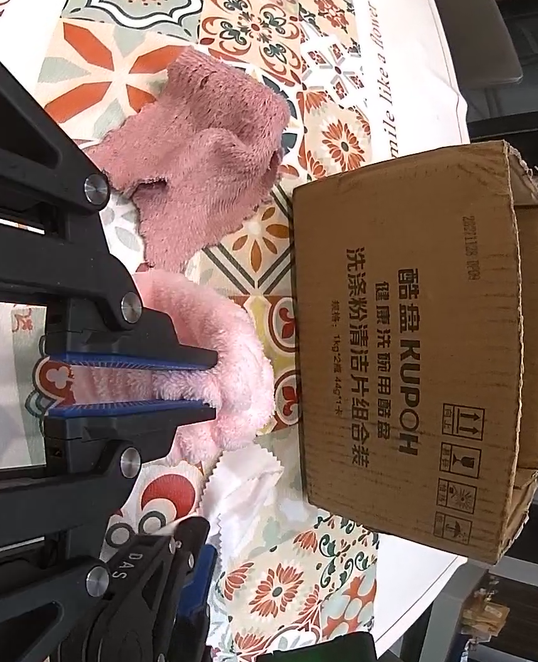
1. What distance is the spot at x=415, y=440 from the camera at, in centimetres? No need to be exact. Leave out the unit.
20
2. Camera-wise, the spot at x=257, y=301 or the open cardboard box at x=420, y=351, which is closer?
open cardboard box at x=420, y=351
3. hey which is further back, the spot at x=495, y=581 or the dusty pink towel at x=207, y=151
spot at x=495, y=581
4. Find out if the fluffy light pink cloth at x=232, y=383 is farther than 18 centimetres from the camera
No.
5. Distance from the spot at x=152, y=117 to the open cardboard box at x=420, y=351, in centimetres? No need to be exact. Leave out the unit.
20
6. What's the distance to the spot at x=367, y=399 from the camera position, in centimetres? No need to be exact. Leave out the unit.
22
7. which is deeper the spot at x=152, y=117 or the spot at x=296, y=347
spot at x=296, y=347
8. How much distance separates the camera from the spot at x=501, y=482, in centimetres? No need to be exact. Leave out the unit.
16
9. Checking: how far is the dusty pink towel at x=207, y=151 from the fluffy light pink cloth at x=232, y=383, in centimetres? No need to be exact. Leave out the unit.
14
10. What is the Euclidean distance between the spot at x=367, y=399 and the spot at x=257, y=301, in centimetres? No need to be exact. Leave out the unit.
9
